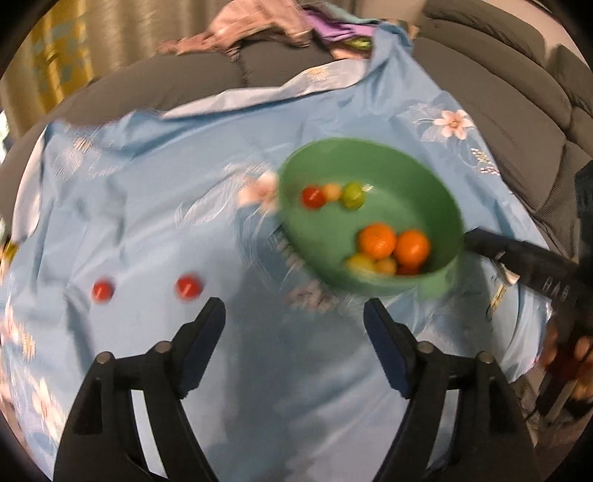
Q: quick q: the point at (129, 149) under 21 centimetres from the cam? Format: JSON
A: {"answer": false}
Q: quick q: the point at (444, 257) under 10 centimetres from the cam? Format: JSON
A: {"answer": false}
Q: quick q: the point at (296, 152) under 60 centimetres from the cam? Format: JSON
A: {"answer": true}
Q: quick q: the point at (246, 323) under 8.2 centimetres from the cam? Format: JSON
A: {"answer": false}
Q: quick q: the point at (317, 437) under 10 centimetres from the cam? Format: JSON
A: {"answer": false}
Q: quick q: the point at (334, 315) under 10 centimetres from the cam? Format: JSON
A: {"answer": false}
